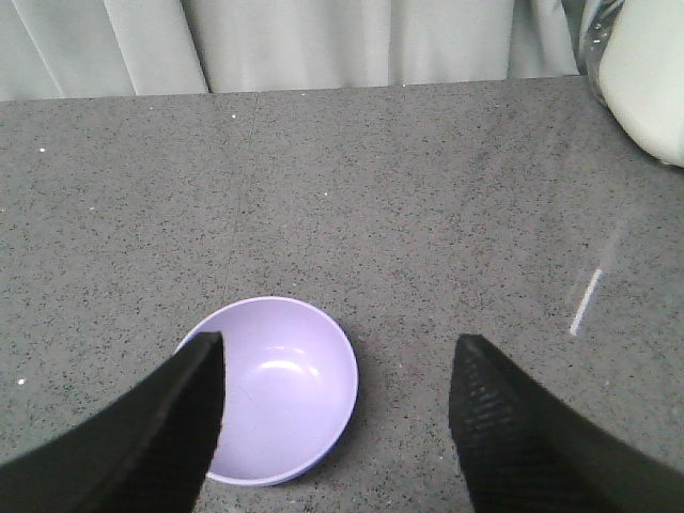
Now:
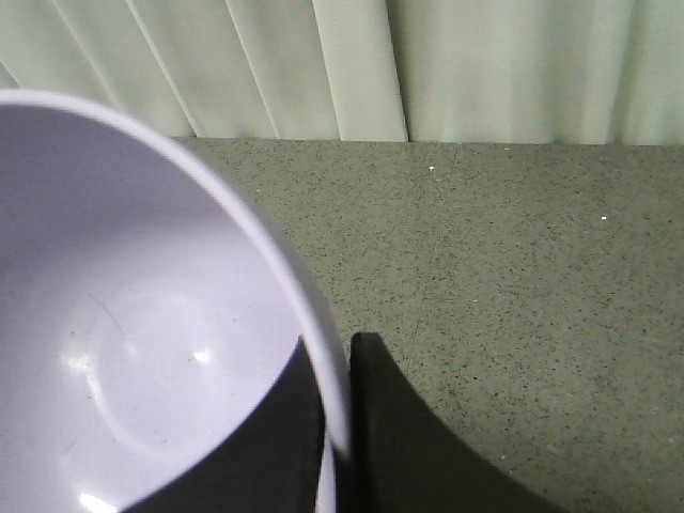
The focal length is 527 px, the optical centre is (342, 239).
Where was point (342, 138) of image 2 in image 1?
[137, 93]
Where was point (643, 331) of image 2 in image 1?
[429, 230]
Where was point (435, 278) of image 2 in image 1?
[245, 211]
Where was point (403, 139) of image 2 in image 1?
[203, 91]
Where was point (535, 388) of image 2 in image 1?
[344, 290]
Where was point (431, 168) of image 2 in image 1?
[233, 115]
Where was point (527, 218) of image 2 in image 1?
[326, 151]
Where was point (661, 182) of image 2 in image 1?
[434, 112]
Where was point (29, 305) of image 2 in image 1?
out of view
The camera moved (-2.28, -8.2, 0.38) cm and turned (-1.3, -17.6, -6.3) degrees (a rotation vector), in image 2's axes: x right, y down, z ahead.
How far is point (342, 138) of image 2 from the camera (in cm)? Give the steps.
In image 1: (137, 93)
Lens distortion: small
Without the rotation = (137, 93) rotated by (1.3, 17.6, 6.3) degrees = (324, 78)
Disparity in y = 78 - 138 = -60 px
Pixels from centre = 78 - 239 = -161 px
Depth = (focal length * move down - pixels from centre * move ahead) / disparity = (527 * (-8.2) - (-161) * 0.38) / (-60) = (-4321.4 - (-61.18)) / (-60) = -4260.22 / (-60) = 71.0 cm
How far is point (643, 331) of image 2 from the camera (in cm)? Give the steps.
In image 1: (429, 230)
Lens distortion: small
Without the rotation = (429, 230) rotated by (1.3, 17.6, 6.3) degrees = (611, 237)
Disparity in y = 237 - 331 = -94 px
Pixels from centre = 237 - 239 = -2 px
Depth = (focal length * move down - pixels from centre * move ahead) / disparity = (527 * (-8.2) - (-2) * 0.38) / (-94) = (-4321.4 - (-0.76)) / (-94) = -4320.64 / (-94) = 46.0 cm
